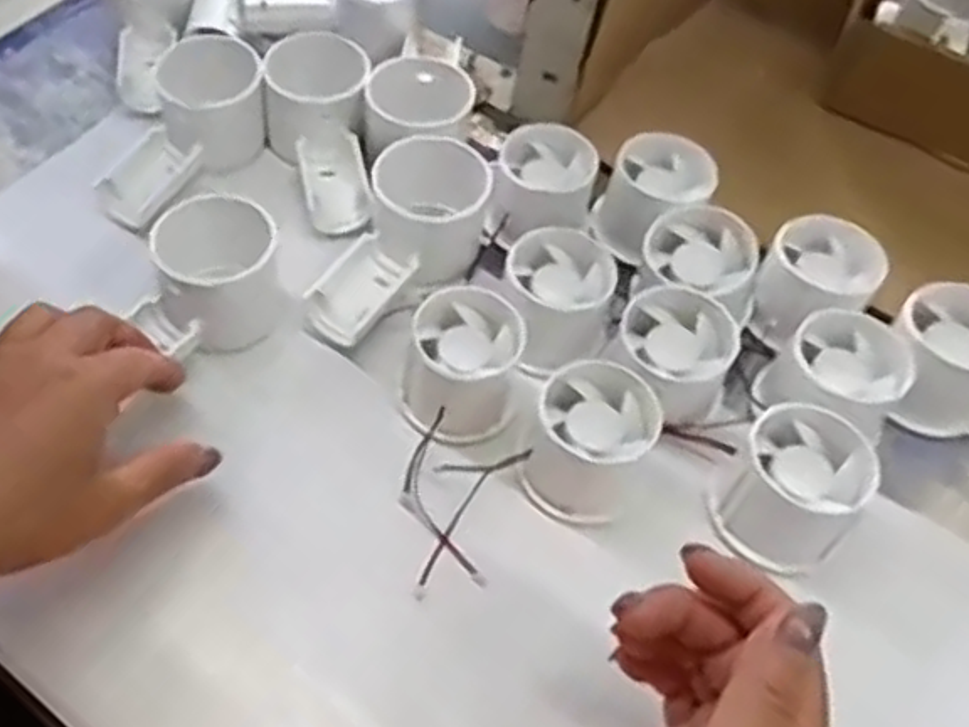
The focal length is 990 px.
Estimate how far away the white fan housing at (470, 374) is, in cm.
45.8
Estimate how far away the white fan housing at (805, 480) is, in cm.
42.1
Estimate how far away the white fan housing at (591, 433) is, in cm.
43.5
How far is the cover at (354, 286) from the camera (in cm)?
49.3
